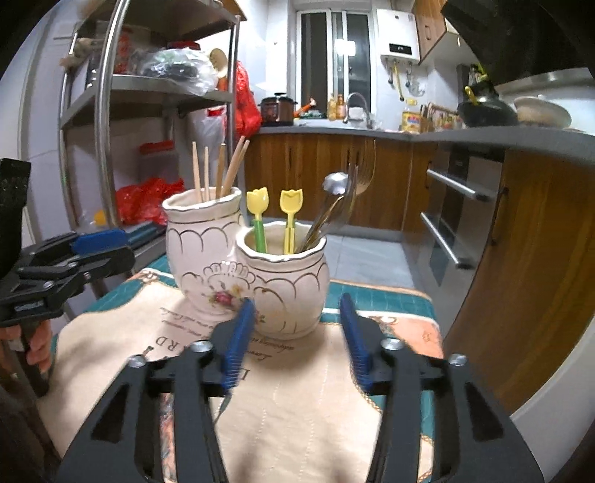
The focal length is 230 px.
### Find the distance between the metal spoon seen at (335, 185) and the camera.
Its depth is about 20.7 cm.

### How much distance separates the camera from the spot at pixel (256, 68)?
Around 148.6 cm.

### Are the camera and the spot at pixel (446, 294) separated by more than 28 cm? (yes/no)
Yes.

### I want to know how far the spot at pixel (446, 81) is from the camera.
About 117.3 cm from the camera.

